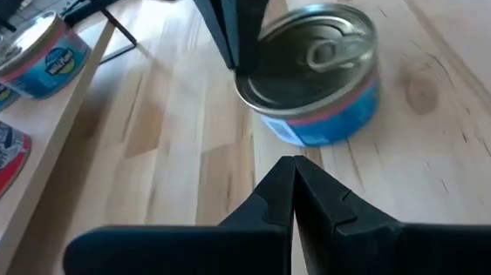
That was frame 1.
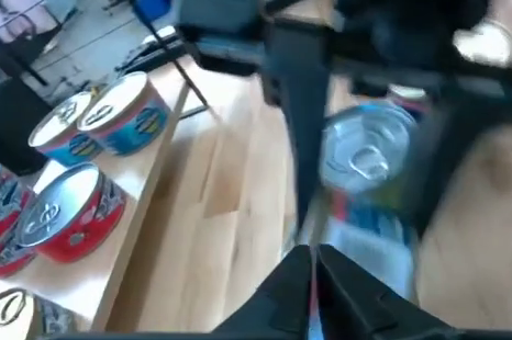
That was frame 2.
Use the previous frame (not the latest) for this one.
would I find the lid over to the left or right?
left
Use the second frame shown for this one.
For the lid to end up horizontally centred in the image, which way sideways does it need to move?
right
